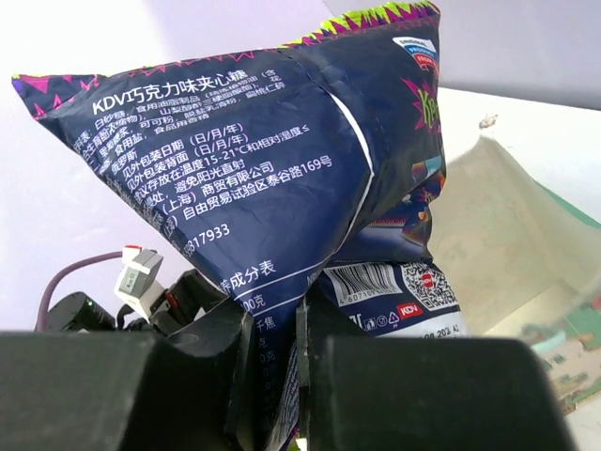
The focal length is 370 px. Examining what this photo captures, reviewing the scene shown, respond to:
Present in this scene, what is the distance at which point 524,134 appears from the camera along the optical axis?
53.7 cm

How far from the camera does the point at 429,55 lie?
0.135m

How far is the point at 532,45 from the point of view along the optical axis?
1.591 feet

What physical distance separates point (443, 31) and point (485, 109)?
0.469ft

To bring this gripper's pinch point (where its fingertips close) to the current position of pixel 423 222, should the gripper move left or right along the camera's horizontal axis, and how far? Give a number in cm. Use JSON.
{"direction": "right", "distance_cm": 5.4}

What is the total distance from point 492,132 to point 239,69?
56.9 centimetres

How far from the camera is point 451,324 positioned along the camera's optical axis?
0.433 ft

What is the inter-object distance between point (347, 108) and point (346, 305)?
0.211ft

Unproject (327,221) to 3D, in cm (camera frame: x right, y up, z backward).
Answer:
(0.7, 0.3, -10.0)

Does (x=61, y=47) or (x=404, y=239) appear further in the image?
(x=61, y=47)

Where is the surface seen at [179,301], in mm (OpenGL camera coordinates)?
(-147, -85, -447)

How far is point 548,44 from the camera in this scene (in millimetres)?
466

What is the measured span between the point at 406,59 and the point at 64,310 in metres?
0.433

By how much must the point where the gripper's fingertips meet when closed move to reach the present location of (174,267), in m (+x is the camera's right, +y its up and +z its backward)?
(-0.269, -0.062, -0.649)

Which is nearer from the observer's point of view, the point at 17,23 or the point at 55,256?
the point at 17,23

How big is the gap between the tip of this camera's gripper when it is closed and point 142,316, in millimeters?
308

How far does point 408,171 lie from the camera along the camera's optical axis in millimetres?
124

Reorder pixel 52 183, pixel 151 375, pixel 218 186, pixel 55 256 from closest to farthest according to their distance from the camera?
pixel 151 375
pixel 218 186
pixel 52 183
pixel 55 256

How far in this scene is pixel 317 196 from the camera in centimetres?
10.1

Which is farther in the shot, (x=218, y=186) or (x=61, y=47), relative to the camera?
(x=61, y=47)

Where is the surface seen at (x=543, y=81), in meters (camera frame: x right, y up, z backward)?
(0.351, 0.217, -0.526)

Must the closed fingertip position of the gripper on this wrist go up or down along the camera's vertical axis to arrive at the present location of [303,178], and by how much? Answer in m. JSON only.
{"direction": "up", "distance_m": 0.031}

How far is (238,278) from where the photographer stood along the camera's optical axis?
0.300 ft

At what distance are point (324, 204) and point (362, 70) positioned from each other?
2.07 inches

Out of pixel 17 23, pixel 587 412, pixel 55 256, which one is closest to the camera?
pixel 587 412

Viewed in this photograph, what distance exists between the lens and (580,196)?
1.456 ft
